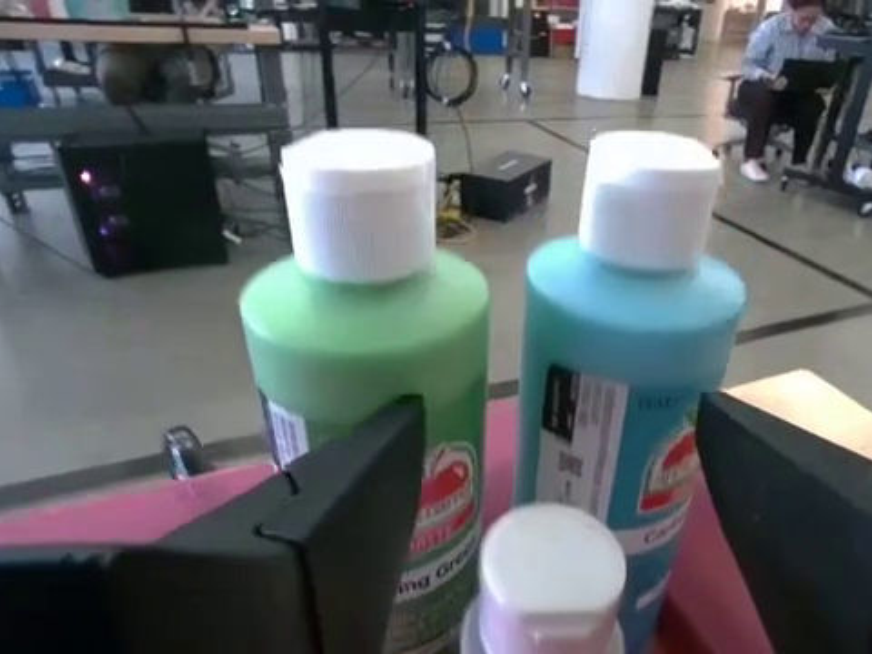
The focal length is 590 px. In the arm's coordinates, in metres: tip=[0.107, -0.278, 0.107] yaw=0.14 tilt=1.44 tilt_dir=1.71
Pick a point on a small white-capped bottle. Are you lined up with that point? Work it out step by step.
Small white-capped bottle: pixel (551, 573)
Where the gripper would land if it went straight down: (571, 502)
Gap right in the picture: about -0.004 m
Gap up in the picture: about -0.016 m
Picture right, in the arm's axes = (cos(yaw), sin(yaw)) = (cos(0.14), sin(0.14)) = (0.990, 0.140)
Picture up, in the arm's axes = (-sin(yaw), cos(yaw)) = (-0.140, 0.990)
Move = gap right * picture right + gap up * picture up = -0.004 * (0.990, 0.140) + (-0.016) * (-0.140, 0.990) = (-0.002, -0.016) m
New position = tip + move = (0.107, -0.278) + (-0.002, -0.016) = (0.105, -0.294) m
Length of the move = sqrt((-0.002)^2 + (-0.016)^2) = 0.016 m
Lined up (within 0.02 m)? 0.016 < 0.02, so yes
